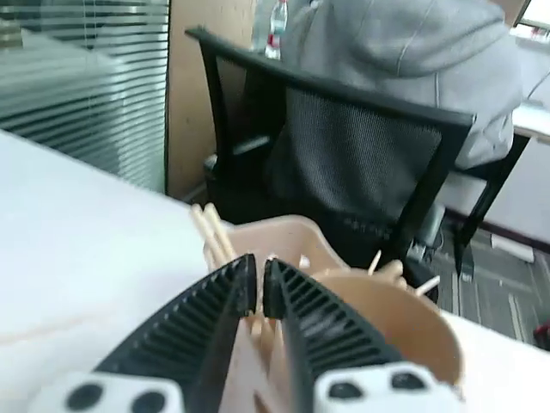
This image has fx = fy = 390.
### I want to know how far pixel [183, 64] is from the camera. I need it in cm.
93.8 centimeters

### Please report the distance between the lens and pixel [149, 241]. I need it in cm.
49.4 centimeters

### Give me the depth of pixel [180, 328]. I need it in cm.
9.6 centimeters

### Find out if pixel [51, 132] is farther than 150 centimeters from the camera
No

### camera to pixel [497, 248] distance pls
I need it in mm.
1860 millimeters

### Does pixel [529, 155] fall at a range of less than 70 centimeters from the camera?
No

